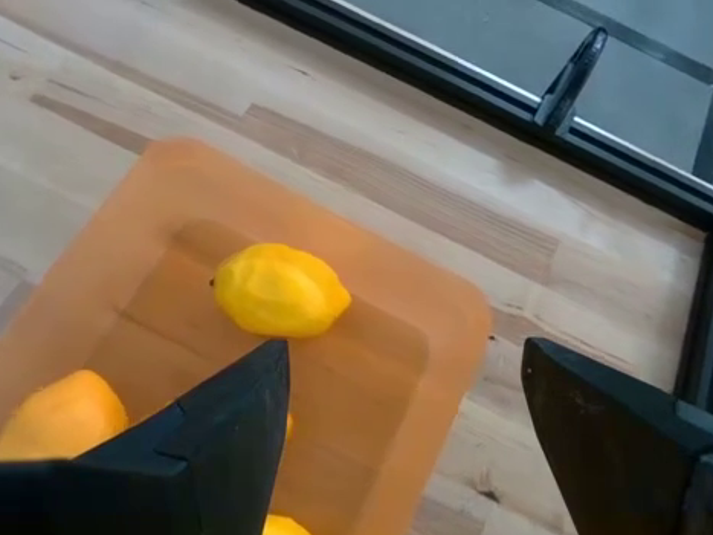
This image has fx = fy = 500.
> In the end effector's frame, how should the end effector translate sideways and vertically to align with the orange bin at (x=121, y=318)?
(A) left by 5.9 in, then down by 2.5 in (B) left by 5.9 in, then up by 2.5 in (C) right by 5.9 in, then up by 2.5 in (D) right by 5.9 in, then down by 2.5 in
(A)
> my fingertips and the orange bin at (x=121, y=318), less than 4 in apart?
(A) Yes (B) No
(B)
